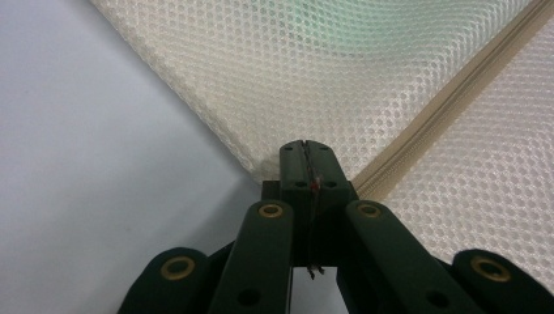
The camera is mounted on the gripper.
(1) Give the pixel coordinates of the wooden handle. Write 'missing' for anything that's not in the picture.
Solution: missing
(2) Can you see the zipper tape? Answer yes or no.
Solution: yes
